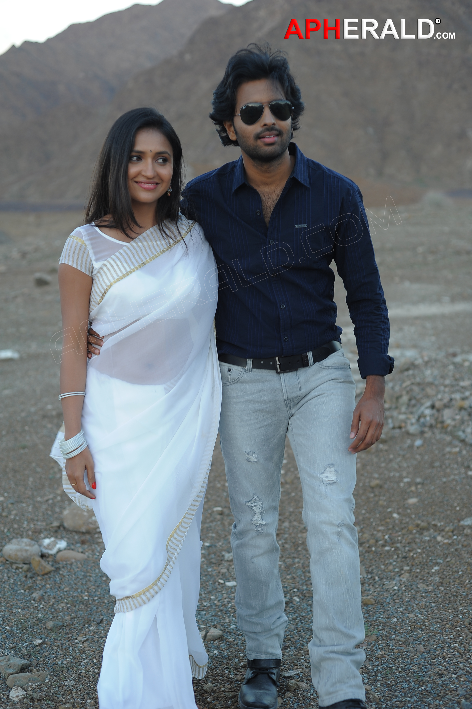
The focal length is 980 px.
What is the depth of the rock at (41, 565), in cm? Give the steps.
Edges: (31, 557), (50, 572)
Actual span ~ 9.1 cm
Apparent span = sqrt((50 - 31)**2 + (572 - 557)**2) = 24 px
Distance from the camera = focal length * actual span / apparent span = 980 * 9.1 / 24 = 371.6 cm
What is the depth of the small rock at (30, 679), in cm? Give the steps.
Edges: (5, 682), (49, 675)
Actual span ~ 12.8 cm
Apparent span = sqrt((49 - 5)**2 + (682 - 675)**2) = 45 px
Distance from the camera = focal length * actual span / apparent span = 980 * 12.8 / 45 = 278.8 cm
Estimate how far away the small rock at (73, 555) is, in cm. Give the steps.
Edges: (55, 557), (86, 555)
Actual span ~ 12.3 cm
Apparent span = sqrt((86 - 55)**2 + (557 - 555)**2) = 31 px
Distance from the camera = focal length * actual span / apparent span = 980 * 12.3 / 31 = 388.8 cm
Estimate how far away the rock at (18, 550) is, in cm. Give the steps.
Edges: (2, 550), (40, 550)
Actual span ~ 15.0 cm
Apparent span = 40 - 2 = 38 px
Distance from the camera = focal length * actual span / apparent span = 980 * 15.0 / 38 = 386.8 cm
